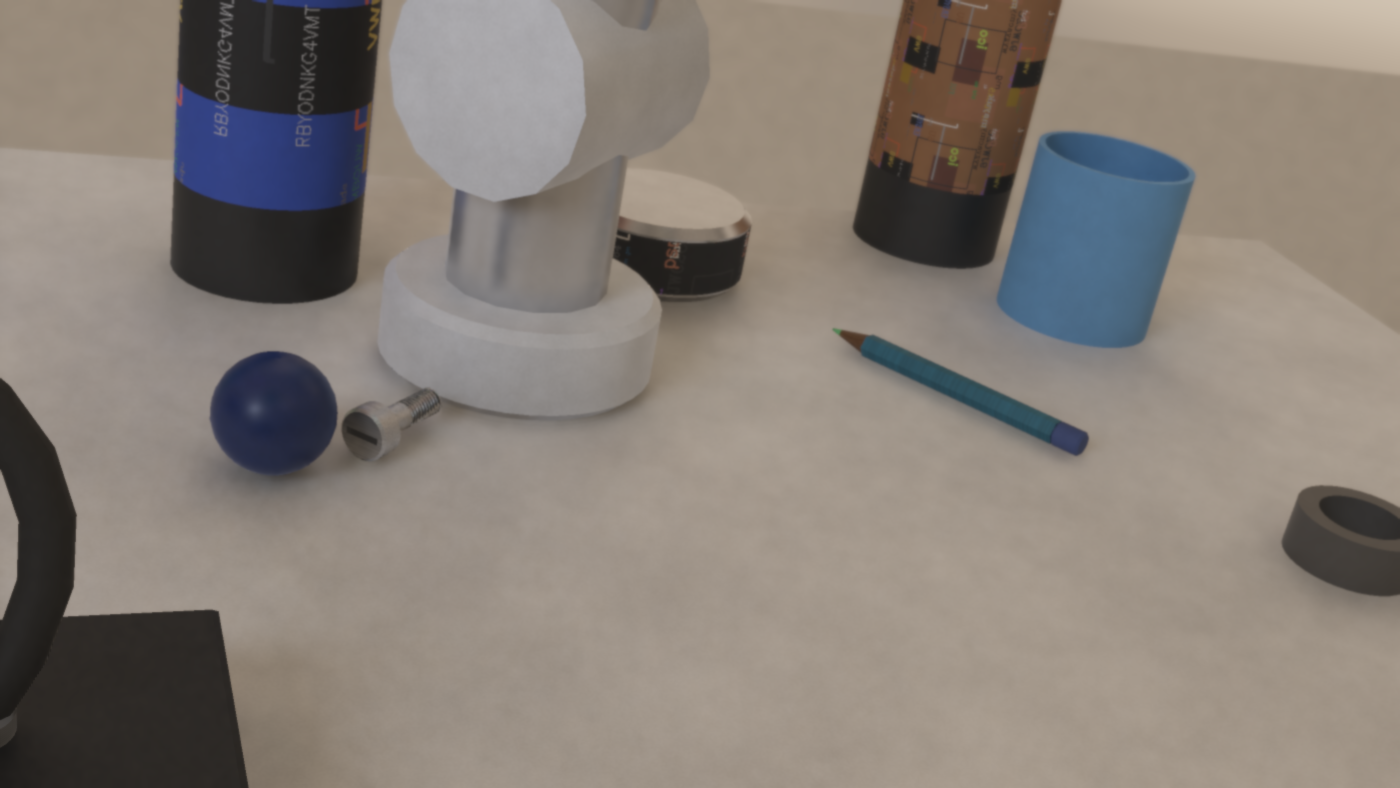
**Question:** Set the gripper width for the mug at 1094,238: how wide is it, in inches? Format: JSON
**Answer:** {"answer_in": 2.8}

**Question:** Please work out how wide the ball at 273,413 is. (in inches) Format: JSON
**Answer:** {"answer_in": 1.5}

